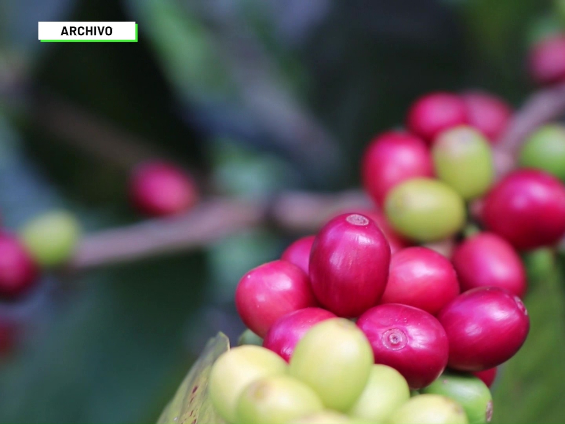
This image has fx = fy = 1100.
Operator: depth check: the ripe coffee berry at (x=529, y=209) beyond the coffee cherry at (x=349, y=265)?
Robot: yes
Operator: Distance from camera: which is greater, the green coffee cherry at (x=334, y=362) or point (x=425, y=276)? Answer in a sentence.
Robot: Point (x=425, y=276) lies farther out.
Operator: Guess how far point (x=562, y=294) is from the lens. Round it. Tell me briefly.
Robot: Close to 0.22 meters.
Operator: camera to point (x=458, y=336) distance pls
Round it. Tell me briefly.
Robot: Estimated at 0.17 meters.
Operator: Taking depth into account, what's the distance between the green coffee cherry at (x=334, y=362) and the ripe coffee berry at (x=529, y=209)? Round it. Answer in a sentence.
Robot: It's about 0.07 meters.
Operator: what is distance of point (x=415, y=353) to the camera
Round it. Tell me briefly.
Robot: Estimated at 0.16 meters.
